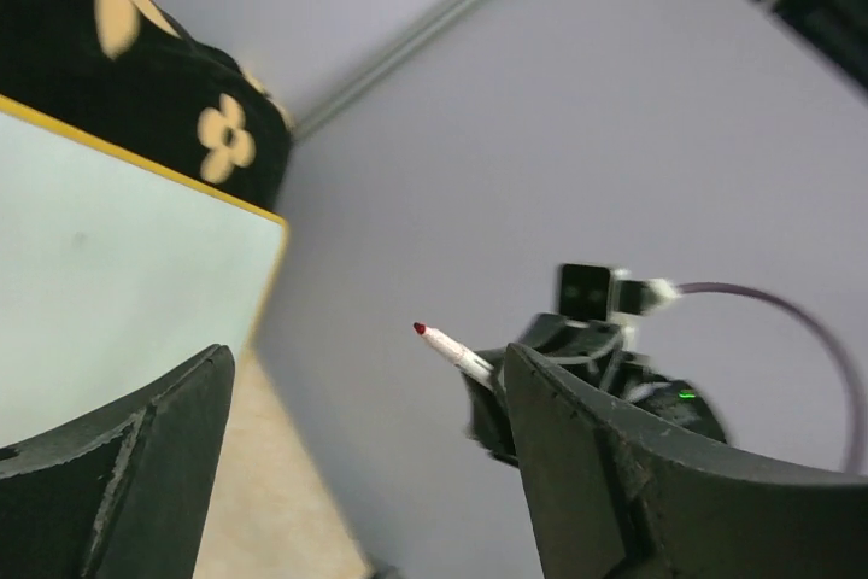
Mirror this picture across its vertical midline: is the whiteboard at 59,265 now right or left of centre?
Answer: Right
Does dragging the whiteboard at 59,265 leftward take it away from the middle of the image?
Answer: Yes
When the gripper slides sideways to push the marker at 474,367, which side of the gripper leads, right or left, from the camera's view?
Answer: Right
